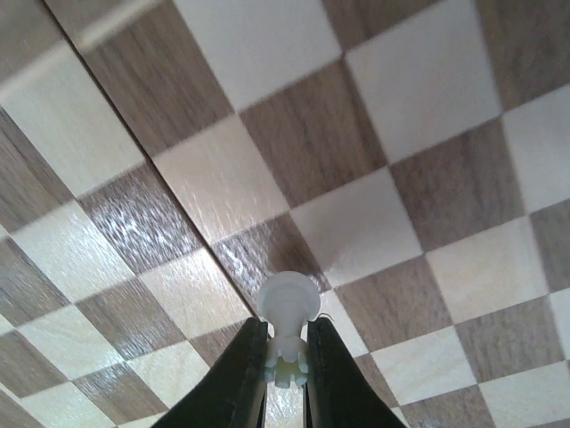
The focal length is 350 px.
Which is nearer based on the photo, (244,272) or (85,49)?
(85,49)

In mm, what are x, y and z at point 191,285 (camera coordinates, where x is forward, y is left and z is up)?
(115, 31, -24)

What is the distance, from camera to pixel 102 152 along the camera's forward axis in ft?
0.319

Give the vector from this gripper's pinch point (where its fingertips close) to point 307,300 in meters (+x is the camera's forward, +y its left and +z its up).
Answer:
(0.001, -0.005, 0.010)

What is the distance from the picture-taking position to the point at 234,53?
0.277ft

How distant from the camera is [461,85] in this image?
0.276 ft

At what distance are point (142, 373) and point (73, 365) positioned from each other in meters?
0.028

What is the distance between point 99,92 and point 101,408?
0.133 m

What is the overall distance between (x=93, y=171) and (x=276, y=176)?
2.09 inches

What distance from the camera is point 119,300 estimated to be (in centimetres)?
12.0

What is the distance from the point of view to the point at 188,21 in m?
0.082

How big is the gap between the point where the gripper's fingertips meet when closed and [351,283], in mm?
28

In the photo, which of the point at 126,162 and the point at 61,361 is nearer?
the point at 126,162

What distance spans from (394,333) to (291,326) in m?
0.048

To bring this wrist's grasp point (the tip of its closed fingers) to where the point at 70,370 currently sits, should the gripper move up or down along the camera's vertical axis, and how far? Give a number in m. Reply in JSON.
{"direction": "down", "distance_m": 0.029}

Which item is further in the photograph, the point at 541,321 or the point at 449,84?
the point at 541,321

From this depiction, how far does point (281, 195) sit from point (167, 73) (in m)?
0.043

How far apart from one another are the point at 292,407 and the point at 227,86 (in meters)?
0.121

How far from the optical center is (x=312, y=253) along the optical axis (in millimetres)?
107

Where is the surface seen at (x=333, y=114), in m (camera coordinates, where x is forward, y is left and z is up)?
(0.089, -0.012, 0.025)

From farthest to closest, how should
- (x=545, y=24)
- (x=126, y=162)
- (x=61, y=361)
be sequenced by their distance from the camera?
(x=61, y=361), (x=126, y=162), (x=545, y=24)

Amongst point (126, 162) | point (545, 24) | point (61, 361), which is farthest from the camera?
point (61, 361)

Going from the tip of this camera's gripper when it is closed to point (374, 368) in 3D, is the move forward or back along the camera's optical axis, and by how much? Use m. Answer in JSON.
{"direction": "forward", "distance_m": 0.030}

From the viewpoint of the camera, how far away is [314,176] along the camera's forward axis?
0.096m

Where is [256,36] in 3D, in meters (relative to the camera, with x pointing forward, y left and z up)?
(0.083, 0.007, 0.042)

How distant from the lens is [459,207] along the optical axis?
0.098 metres

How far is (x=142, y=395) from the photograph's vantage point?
14.2 centimetres
